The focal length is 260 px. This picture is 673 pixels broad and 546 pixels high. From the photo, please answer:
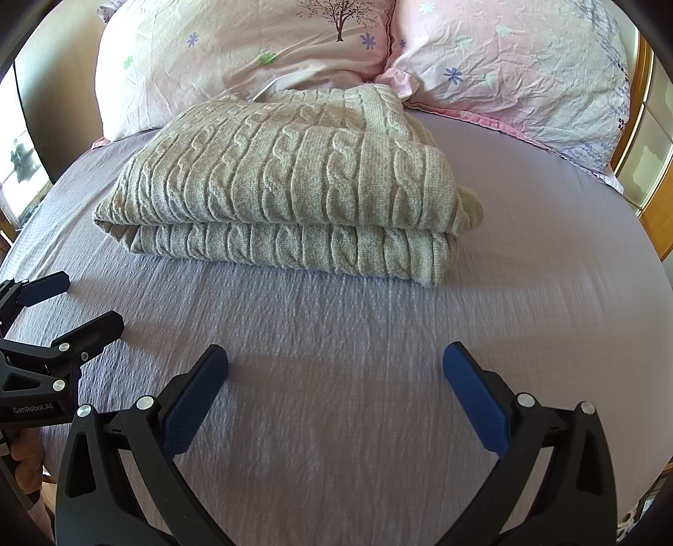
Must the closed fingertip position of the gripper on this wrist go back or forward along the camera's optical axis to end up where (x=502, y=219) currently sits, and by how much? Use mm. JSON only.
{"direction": "forward", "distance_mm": 35}

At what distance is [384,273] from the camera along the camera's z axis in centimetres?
12.8

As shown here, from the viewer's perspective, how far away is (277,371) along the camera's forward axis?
0.106 metres

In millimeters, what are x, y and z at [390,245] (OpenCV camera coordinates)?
(25, -15, 120)

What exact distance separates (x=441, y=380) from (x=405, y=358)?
20mm

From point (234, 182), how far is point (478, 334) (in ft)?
0.441

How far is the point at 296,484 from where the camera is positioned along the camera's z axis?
77mm

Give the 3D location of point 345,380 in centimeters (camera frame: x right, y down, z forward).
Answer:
(0.4, 4.4, 10.4)

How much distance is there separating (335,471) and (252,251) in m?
0.111

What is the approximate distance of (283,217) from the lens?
0.358 feet

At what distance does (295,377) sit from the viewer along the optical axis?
10.4 cm

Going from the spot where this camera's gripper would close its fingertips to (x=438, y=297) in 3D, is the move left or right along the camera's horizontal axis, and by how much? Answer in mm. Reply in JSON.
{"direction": "right", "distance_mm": 51}

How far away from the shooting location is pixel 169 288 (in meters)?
0.131

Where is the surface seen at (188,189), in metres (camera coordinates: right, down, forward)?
(-0.070, -0.042, 0.103)

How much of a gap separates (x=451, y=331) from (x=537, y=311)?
0.064 meters

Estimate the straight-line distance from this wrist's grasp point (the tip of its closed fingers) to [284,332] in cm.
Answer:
3.0

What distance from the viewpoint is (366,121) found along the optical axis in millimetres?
139

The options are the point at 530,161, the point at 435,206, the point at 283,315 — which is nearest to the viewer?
the point at 435,206

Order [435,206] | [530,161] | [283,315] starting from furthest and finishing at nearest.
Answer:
[530,161]
[283,315]
[435,206]

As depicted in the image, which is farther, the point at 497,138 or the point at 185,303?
the point at 497,138

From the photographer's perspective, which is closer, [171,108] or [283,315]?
[283,315]

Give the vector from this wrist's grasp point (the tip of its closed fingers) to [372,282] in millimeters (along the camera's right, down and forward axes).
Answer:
(18, -34, 3)

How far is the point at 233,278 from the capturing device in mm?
134

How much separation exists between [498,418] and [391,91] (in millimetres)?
211

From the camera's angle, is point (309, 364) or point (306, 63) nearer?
point (309, 364)

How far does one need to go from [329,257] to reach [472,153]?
8.56 inches

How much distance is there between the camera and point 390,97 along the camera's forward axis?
150 millimetres
